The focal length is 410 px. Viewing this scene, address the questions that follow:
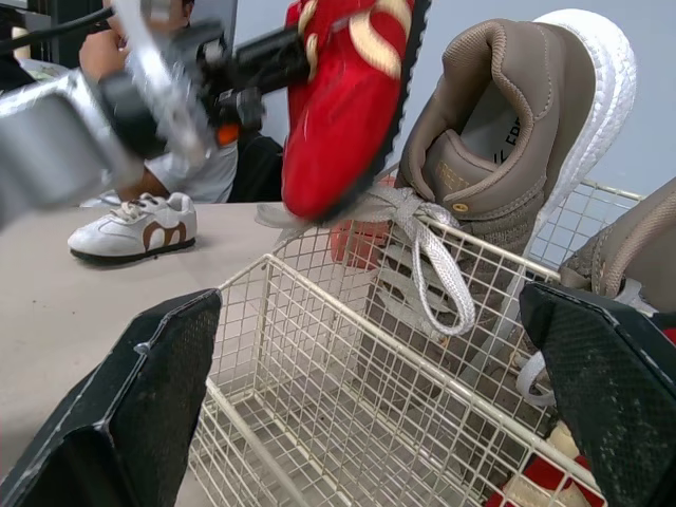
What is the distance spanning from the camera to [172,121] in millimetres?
195

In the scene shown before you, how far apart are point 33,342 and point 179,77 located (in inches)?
11.15

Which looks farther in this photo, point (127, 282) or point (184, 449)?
point (127, 282)

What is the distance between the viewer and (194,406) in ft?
0.271

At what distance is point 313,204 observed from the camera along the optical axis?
0.639 feet

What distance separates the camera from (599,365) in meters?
0.072

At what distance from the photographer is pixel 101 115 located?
0.193m

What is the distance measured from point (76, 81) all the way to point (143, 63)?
3.3cm

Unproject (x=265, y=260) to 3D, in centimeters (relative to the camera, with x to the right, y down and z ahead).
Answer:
(-4.1, 0.2, 23.5)

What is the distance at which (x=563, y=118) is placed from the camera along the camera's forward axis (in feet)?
0.707

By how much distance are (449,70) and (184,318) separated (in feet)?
0.630

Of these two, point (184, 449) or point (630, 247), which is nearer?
point (184, 449)

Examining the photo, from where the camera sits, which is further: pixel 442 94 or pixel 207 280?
pixel 207 280

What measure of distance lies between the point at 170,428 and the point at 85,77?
0.616 ft

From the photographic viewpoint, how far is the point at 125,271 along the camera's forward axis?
18.67 inches

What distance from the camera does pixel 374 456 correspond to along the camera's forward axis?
0.989ft

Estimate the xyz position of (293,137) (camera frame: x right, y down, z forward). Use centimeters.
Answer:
(-2.2, -5.8, 20.3)

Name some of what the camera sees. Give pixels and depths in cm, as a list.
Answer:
- person (218, 182): 92.7 cm
- held red shoe (349, 95): 18.3 cm
